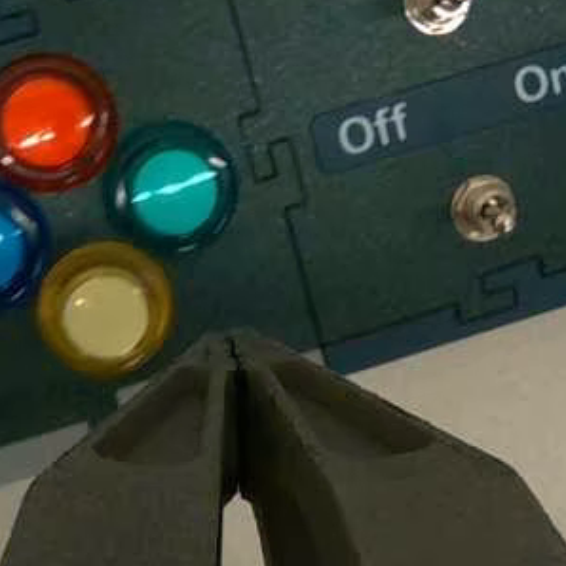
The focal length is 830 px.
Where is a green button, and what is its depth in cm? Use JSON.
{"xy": [175, 179], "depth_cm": 19.1}
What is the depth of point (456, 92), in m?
0.205
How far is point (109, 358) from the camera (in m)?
0.195
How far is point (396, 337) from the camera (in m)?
0.212
